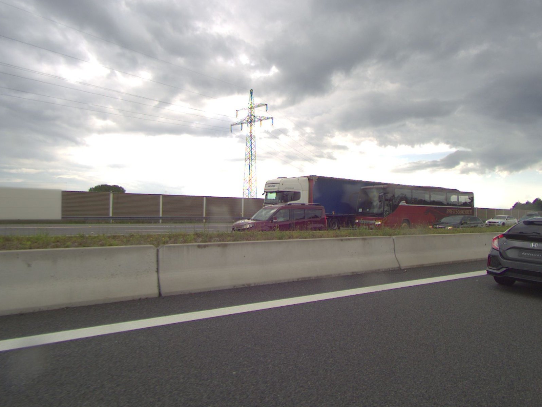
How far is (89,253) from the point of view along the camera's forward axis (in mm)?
4970

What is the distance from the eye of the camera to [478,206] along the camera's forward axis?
239 feet

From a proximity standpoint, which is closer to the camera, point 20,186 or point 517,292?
point 517,292

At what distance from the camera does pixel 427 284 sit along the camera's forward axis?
6.59 m

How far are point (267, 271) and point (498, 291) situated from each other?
371 centimetres

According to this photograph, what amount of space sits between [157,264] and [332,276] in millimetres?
3671

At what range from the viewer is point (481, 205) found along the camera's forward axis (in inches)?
2902

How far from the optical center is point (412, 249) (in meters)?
9.16

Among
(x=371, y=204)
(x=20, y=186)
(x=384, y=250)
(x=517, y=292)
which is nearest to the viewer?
(x=517, y=292)

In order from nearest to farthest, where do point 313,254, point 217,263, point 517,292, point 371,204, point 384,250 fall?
point 517,292, point 217,263, point 313,254, point 384,250, point 371,204

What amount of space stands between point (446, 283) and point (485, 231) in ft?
3.27

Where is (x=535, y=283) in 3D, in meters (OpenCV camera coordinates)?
(3.63, 1.06, 4.73)

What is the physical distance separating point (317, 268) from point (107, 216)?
29.1 meters

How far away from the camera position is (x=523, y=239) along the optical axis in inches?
194

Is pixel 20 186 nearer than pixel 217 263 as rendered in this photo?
No

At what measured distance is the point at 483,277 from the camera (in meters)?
5.10

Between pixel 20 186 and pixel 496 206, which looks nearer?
pixel 20 186

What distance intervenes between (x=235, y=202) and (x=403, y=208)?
21.2 meters

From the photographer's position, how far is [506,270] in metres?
4.93

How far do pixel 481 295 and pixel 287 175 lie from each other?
1927cm

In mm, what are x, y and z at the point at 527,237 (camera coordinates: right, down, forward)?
(3601, 459, 4829)

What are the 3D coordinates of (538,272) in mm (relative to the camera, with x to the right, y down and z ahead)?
(3636, 900, 4682)

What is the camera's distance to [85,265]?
193 inches
